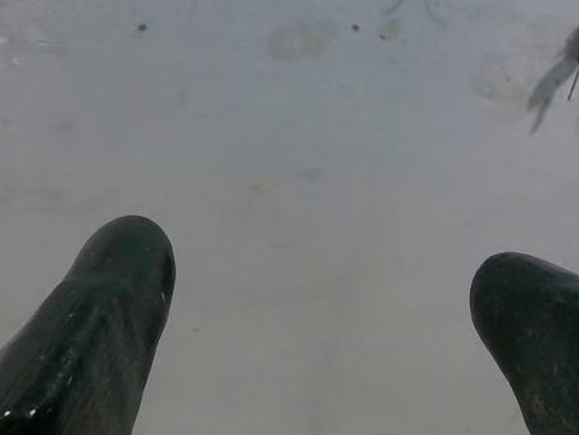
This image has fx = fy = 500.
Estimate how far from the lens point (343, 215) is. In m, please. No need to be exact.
About 0.70 meters
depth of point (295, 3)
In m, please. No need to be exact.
About 0.58 meters
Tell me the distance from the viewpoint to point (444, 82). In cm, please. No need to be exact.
About 64 centimeters
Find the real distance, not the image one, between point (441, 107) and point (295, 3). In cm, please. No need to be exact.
About 23 centimeters
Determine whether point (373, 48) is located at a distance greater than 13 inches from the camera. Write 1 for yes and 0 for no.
1
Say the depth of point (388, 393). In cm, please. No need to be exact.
About 87 centimeters
